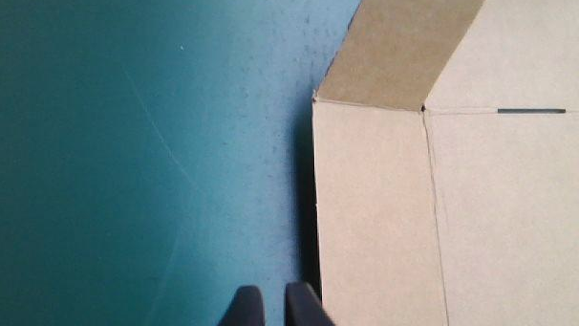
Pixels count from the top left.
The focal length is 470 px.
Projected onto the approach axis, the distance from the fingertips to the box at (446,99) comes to 10.2 inches.
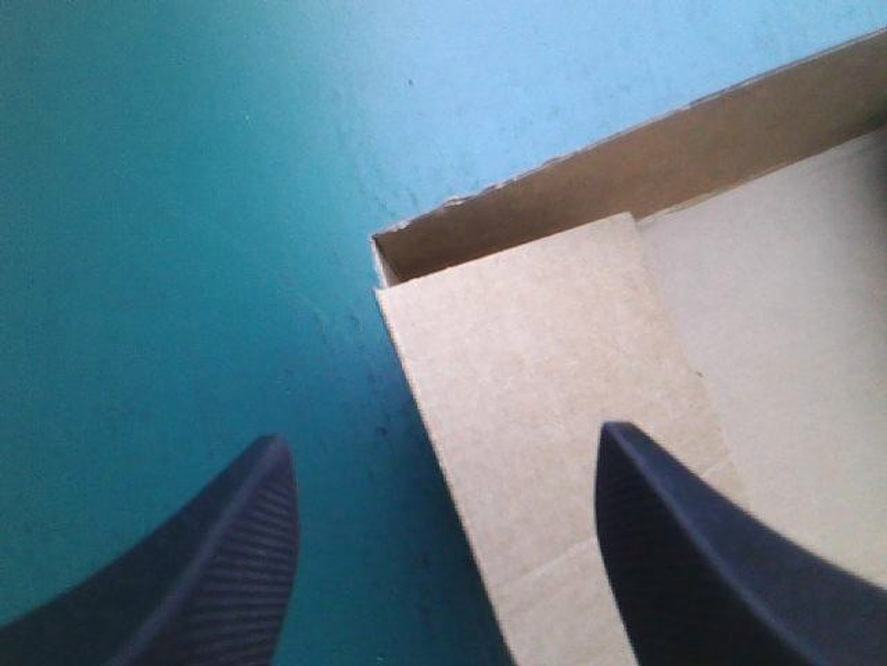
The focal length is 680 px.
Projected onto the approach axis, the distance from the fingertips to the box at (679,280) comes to 7.5 inches.
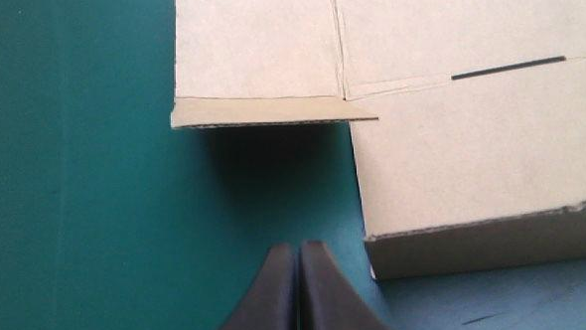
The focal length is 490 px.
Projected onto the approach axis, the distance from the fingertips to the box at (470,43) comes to 7.1 inches.
